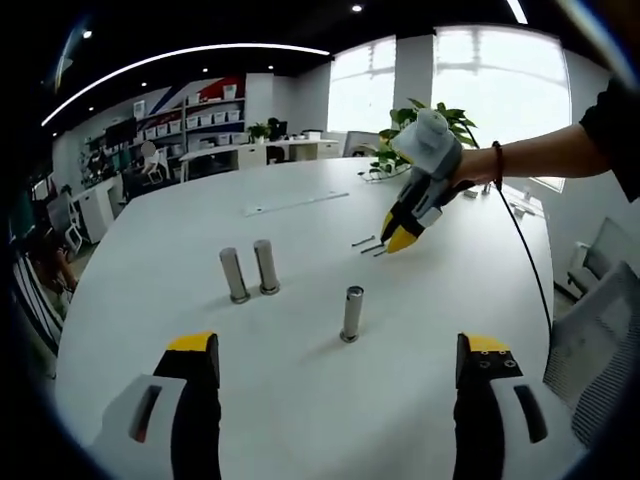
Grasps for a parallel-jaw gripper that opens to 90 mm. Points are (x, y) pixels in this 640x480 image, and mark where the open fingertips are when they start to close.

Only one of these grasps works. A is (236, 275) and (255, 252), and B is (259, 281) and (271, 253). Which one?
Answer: B

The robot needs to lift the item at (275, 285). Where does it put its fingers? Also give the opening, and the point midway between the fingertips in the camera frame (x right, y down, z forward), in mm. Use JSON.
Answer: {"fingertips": [[250, 265], [280, 269]], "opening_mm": 38, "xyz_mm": [-77, 28, 231]}

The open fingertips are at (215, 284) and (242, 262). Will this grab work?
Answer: Yes

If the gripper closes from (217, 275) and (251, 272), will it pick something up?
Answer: Yes

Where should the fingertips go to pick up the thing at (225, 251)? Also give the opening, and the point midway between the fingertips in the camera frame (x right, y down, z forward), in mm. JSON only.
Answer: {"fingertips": [[216, 280], [251, 270]], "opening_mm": 42, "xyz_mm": [-110, 36, 215]}

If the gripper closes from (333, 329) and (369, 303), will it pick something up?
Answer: Yes

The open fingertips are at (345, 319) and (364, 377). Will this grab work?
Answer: No

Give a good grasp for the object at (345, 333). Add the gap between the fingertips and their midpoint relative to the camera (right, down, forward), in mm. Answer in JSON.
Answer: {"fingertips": [[326, 326], [373, 304]], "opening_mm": 51, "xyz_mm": [17, 64, 180]}

